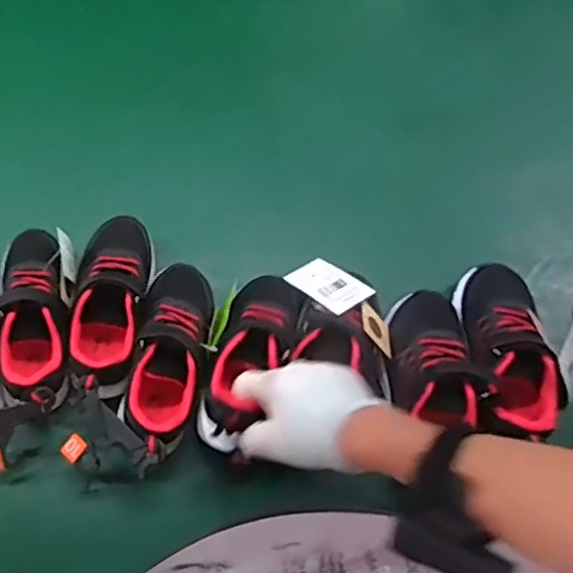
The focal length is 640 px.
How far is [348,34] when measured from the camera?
851mm

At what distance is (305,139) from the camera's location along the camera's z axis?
2.737ft

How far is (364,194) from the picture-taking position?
0.85 metres

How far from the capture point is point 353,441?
0.45 meters

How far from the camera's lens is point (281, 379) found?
51.9cm

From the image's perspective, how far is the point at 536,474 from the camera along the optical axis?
1.251 ft

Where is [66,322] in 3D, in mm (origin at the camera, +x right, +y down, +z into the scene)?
(-205, 33, 561)

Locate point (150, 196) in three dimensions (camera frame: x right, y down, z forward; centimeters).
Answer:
(-17.5, -11.3, 78.2)

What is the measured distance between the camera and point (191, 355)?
0.56 metres

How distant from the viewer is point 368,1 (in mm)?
861

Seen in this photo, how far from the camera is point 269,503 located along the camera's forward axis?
60.6 centimetres

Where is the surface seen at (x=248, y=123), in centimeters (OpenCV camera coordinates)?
(-5.6, -20.5, 81.2)
